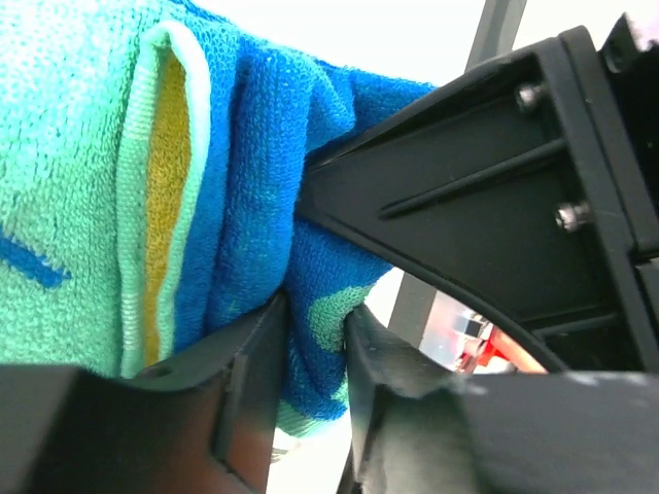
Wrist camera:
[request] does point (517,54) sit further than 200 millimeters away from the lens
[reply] No.
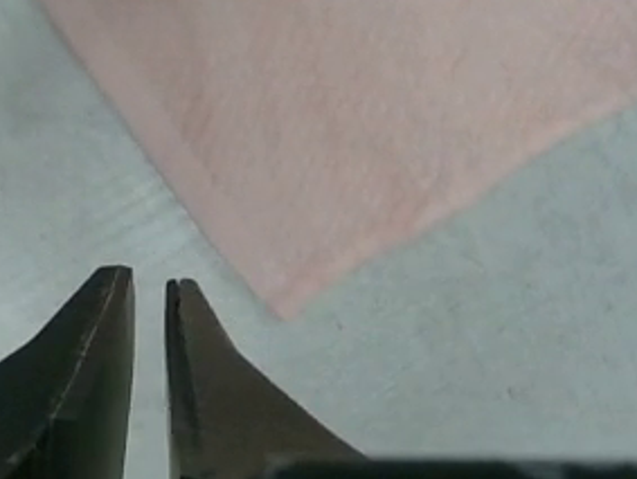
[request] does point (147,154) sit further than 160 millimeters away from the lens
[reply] Yes.
